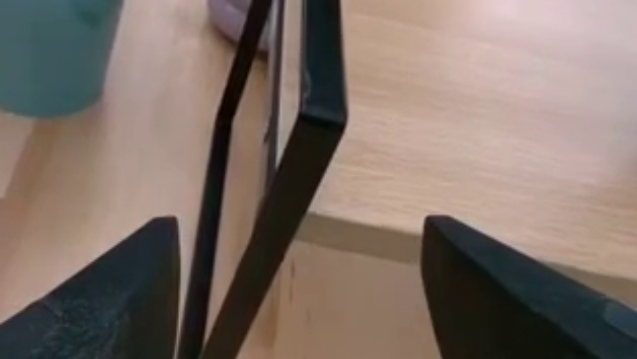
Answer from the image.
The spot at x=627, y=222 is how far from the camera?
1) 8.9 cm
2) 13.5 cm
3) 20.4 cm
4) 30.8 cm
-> 3
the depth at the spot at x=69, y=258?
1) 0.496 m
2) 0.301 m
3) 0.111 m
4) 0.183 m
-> 2
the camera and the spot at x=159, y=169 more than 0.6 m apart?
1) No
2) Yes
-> 1
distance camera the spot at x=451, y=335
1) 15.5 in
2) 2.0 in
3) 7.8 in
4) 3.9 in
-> 4
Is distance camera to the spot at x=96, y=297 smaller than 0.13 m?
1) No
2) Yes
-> 2
